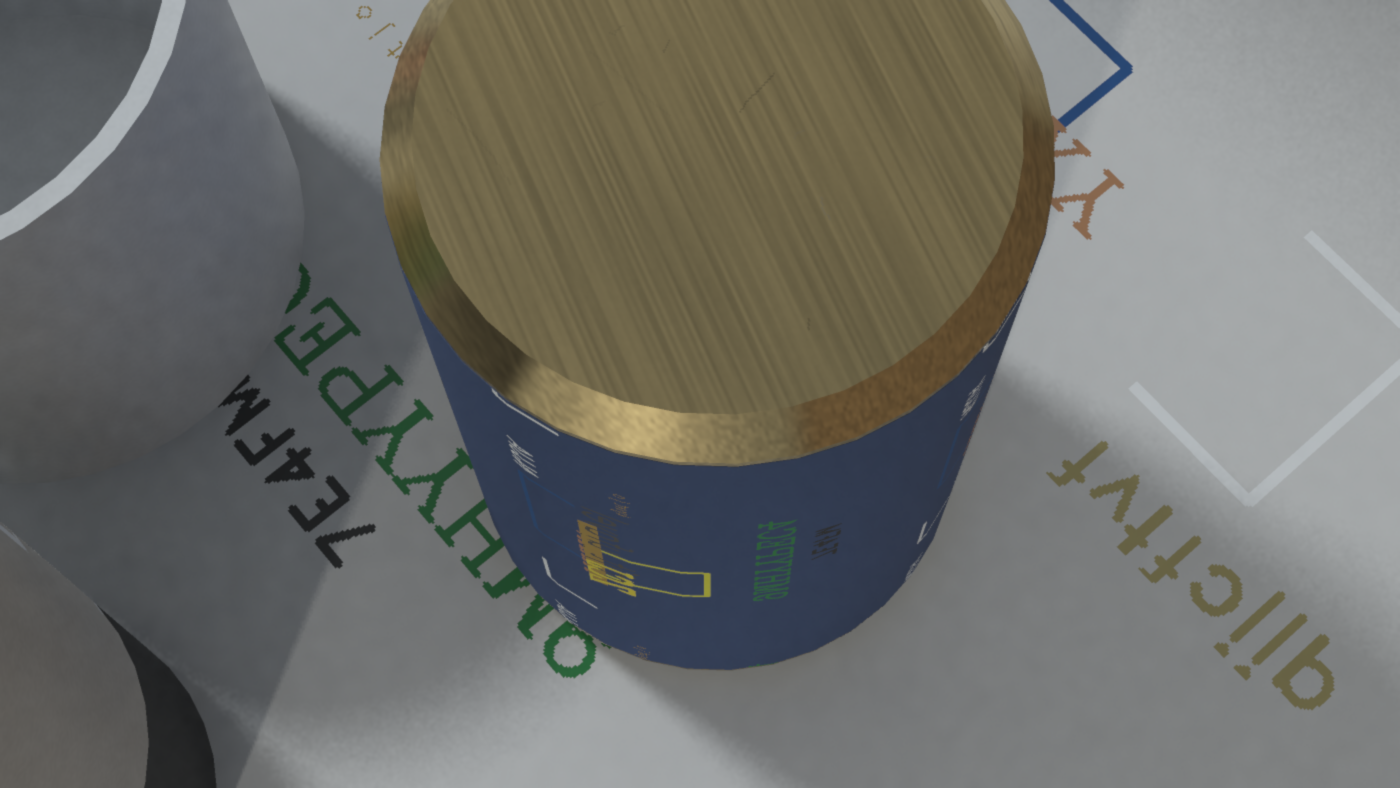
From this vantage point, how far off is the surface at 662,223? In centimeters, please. 22.0cm
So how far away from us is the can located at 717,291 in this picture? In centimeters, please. 21.7cm
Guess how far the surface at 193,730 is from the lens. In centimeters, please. 30.2cm
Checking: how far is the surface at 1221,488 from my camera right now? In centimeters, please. 32.4cm
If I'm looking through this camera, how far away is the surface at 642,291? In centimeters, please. 21.7cm
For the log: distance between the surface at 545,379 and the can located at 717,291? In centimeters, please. 2.0cm
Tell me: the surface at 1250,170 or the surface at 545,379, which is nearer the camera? the surface at 545,379
